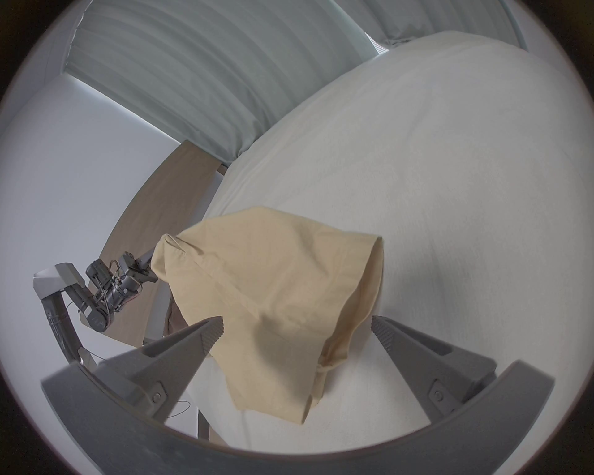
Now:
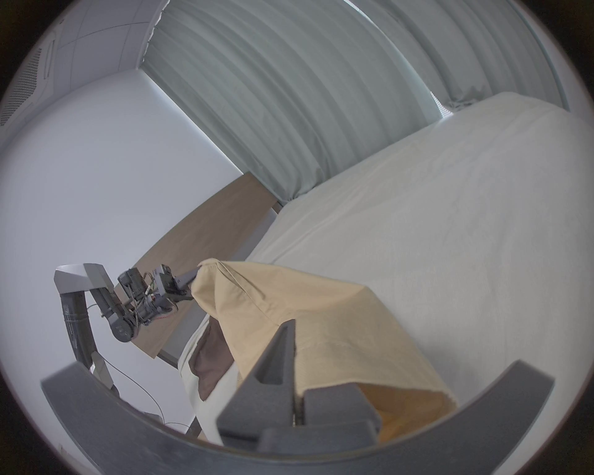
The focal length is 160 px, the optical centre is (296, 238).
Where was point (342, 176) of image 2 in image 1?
[279, 124]
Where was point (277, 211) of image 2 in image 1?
[222, 173]
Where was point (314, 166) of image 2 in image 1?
[250, 119]
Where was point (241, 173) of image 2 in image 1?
[179, 143]
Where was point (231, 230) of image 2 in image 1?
[179, 202]
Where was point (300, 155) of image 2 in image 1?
[235, 111]
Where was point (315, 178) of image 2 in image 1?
[254, 132]
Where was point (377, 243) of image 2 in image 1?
[296, 169]
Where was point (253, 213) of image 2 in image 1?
[198, 180]
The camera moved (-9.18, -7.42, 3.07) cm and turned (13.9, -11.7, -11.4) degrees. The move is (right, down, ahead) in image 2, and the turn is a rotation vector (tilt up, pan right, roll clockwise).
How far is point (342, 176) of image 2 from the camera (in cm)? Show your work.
Same point in image 1: (279, 124)
Lens distortion: too large to triangulate
Depth ≈ 98.7 cm
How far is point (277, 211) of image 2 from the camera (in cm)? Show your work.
Same point in image 1: (222, 173)
Lens distortion: too large to triangulate
Depth ≈ 150.3 cm
